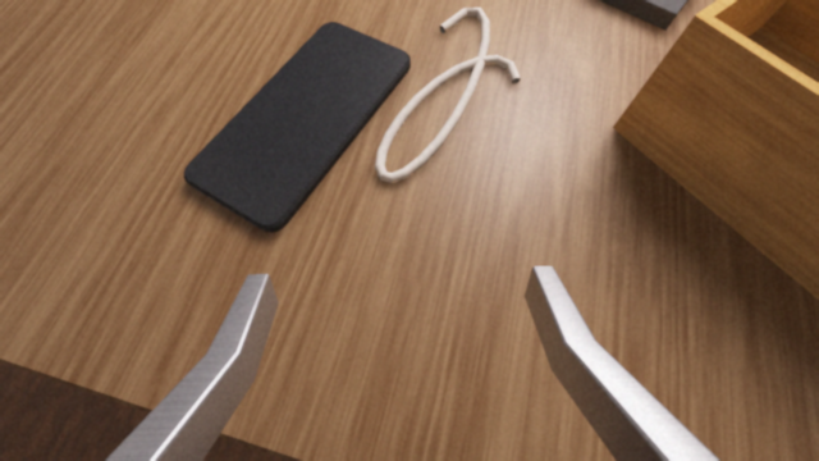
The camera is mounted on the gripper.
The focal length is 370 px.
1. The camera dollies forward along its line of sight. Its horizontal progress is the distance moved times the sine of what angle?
~23 degrees.
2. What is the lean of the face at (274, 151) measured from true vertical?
~90 degrees.
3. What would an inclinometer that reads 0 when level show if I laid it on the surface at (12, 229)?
~0 degrees.
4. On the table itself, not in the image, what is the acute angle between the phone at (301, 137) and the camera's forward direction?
~35 degrees.
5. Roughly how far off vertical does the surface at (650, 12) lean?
~1 degree.
